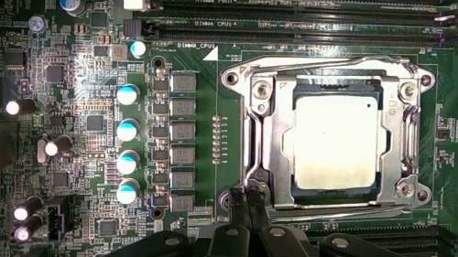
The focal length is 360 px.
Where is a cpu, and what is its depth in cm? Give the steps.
Position in the image: (338, 135)
Edge pixels: (334, 94), (334, 189)
Size in the image = 189 − 94 = 95 px
Real size ≈ 4.4 cm
Depth = focal length × real size / size in the image = 360 × 4.4 / 95 = 16.7 cm
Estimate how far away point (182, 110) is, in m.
0.156
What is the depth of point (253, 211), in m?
0.137
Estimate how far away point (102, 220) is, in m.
0.160
